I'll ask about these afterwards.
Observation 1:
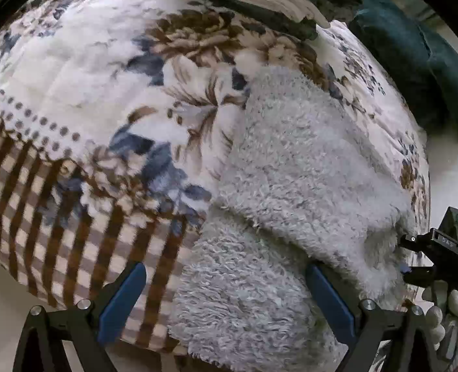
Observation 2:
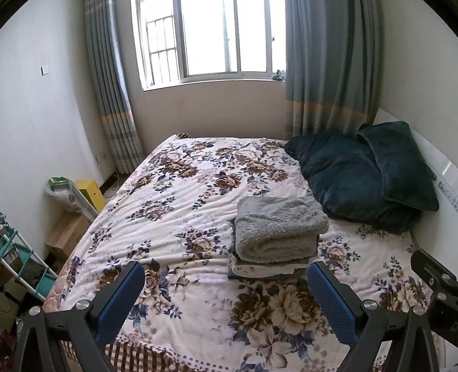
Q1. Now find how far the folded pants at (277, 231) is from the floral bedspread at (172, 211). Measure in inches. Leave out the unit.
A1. 23.9

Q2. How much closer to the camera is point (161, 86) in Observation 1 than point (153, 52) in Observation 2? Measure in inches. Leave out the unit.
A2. 58.1

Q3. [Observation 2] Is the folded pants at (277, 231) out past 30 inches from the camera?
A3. No

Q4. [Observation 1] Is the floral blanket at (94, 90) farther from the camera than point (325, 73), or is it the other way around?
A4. point (325, 73)

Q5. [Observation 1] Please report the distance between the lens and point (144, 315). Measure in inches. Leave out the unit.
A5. 5.6

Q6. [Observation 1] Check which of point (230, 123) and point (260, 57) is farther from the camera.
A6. point (260, 57)

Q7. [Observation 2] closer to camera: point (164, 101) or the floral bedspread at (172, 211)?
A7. floral bedspread at (172, 211)

